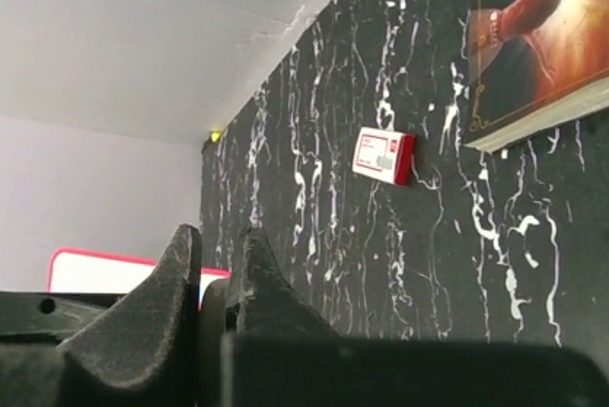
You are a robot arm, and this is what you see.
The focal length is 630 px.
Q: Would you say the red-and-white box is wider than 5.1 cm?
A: No
